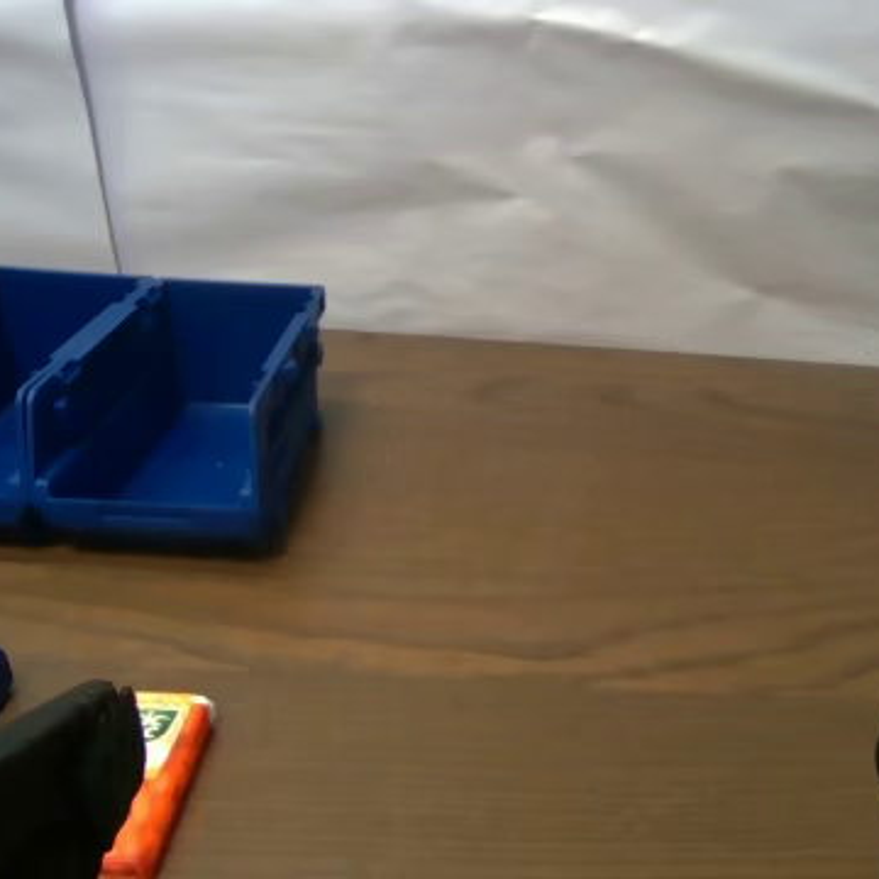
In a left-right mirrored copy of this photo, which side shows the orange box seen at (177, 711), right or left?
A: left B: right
B
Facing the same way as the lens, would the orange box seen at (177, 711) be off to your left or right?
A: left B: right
A
